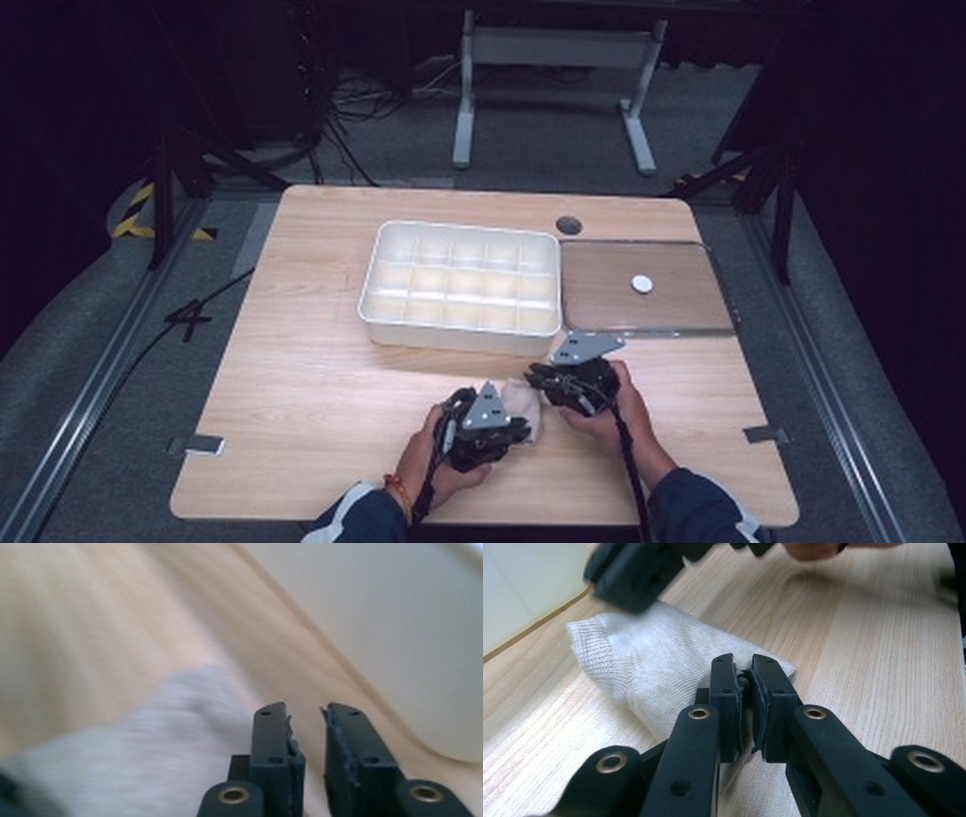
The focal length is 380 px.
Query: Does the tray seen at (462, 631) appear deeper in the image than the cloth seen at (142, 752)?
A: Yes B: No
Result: B
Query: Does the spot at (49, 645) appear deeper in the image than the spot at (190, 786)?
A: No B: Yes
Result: B
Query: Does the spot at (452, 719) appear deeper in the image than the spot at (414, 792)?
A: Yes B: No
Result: A
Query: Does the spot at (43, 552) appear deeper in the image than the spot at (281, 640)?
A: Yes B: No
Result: A
